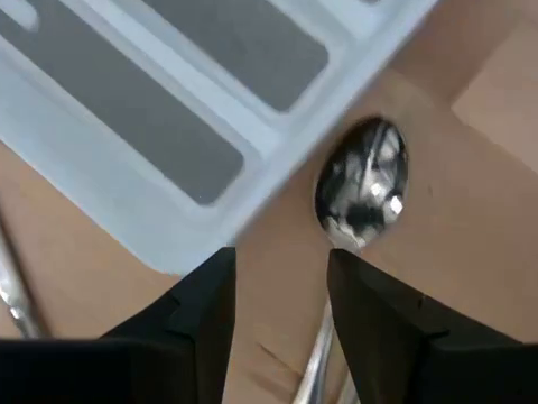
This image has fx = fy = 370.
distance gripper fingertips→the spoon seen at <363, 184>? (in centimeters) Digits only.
7.3
